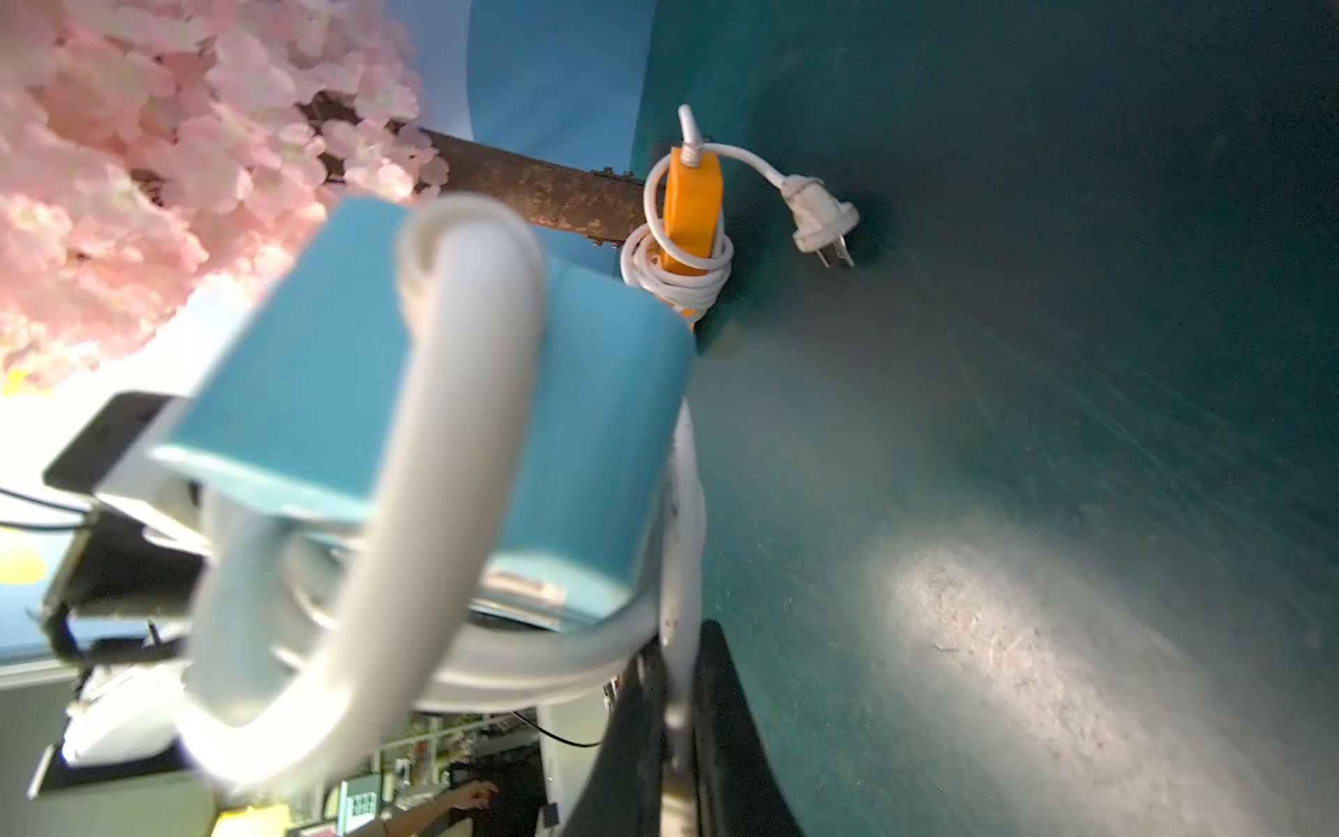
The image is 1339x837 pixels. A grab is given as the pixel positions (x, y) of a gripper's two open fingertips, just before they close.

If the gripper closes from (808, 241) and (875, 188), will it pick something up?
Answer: Yes

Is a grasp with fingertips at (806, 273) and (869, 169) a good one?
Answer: Yes

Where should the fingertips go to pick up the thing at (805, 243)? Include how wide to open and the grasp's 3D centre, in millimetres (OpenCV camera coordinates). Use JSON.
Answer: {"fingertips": [[832, 139], [837, 296]], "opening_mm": 85, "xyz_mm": [93, -93, 262]}

